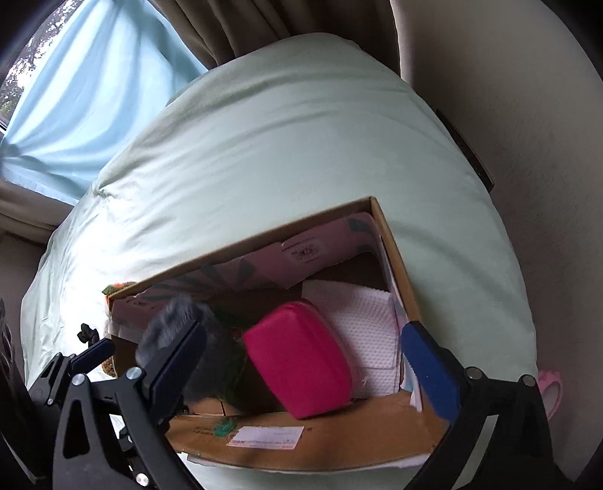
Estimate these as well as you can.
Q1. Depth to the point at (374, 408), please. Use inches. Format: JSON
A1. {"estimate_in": 6}

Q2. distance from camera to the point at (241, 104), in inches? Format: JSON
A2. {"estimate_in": 14}

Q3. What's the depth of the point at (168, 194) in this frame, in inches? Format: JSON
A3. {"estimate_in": 14}

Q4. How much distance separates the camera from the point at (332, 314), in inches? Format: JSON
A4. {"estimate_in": 8}

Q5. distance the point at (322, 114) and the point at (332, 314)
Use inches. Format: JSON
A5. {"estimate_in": 11}

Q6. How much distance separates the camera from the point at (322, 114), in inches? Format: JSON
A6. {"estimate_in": 11}

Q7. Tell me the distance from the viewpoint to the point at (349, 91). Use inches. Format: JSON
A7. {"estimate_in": 11}

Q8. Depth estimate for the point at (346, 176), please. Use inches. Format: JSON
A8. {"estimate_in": 10}

